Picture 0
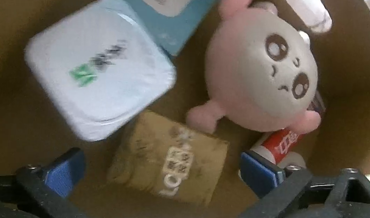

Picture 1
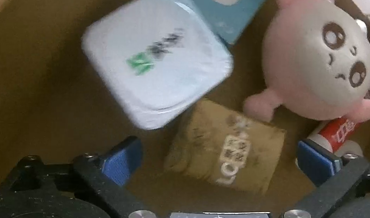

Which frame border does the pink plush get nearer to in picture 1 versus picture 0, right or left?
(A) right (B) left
(A) right
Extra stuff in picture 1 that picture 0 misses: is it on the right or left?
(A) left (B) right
(A) left
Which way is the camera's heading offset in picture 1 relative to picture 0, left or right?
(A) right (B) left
(B) left
